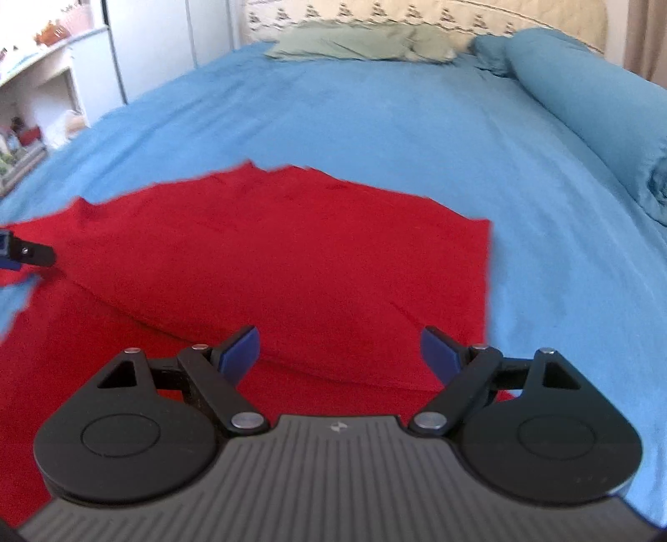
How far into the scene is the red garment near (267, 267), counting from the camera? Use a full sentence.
The distance from the camera to the red garment near (267, 267) is 9.2 inches.
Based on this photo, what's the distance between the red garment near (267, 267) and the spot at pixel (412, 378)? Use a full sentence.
The estimated distance from the spot at pixel (412, 378) to the red garment near (267, 267) is 5.3 inches.
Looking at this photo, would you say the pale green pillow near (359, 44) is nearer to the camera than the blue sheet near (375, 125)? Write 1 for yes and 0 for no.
0
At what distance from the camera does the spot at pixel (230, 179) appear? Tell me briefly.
The depth of the spot at pixel (230, 179) is 13.3 inches.
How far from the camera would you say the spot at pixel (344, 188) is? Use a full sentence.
The spot at pixel (344, 188) lies at roughly 12.4 inches from the camera.
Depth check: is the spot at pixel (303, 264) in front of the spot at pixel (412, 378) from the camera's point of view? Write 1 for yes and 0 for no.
0
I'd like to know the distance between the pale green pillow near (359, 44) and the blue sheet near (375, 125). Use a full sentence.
The 3D distance between the pale green pillow near (359, 44) and the blue sheet near (375, 125) comes to 25.4 inches.
